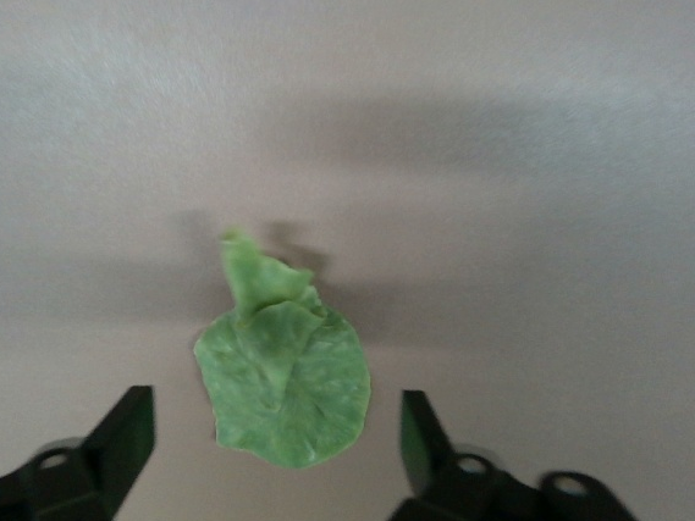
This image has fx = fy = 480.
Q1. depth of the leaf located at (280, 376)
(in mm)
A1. 245 millimetres

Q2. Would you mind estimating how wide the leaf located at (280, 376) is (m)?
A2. 0.093 metres

